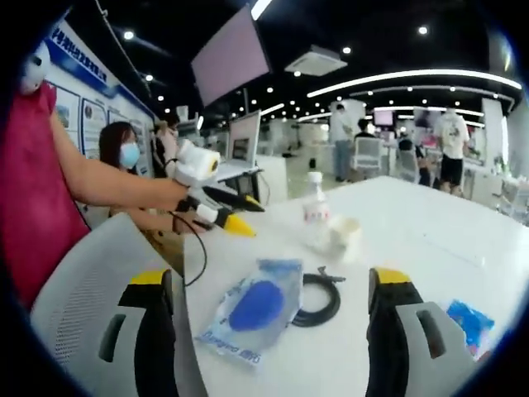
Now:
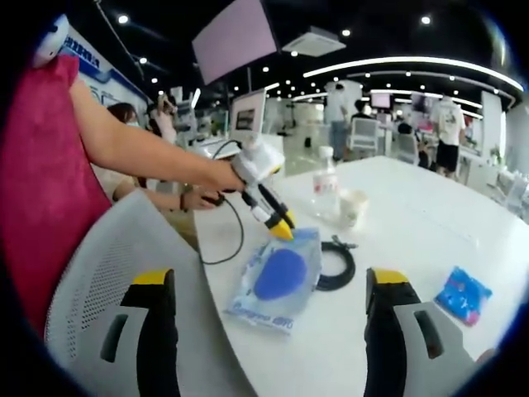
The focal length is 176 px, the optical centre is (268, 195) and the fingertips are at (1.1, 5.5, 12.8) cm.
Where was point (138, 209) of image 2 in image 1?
[121, 231]
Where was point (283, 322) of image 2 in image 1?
[250, 356]
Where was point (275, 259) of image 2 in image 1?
[254, 290]
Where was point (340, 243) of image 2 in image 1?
[326, 276]
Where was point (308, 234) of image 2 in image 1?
[292, 266]
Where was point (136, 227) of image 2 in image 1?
[118, 249]
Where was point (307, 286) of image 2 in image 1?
[281, 321]
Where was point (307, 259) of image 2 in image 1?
[287, 292]
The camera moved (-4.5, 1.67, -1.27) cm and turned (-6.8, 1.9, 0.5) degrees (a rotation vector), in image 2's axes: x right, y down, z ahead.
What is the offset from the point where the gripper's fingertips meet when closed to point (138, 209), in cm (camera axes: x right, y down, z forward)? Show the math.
In image 1: (121, 231)
Lens distortion: too large to triangulate
Depth by eye ≈ 22.2 cm
Right of the camera ≈ -20.5 cm
Down from the camera ≈ 2.3 cm
Offset = (right, down, depth) - fingertips = (-20.5, 2.3, 22.2) - (1.1, 5.5, 12.8) = (-21.6, -3.2, 9.4) cm
Between the fingers? no
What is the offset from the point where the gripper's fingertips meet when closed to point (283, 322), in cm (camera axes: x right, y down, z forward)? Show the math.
In image 1: (250, 356)
Lens distortion: too large to triangulate
Depth by eye ≈ 18.1 cm
Right of the camera ≈ 2.0 cm
Down from the camera ≈ 16.3 cm
Offset = (right, down, depth) - fingertips = (2.0, 16.3, 18.1) - (1.1, 5.5, 12.8) = (0.9, 10.8, 5.3) cm
Between the fingers? no
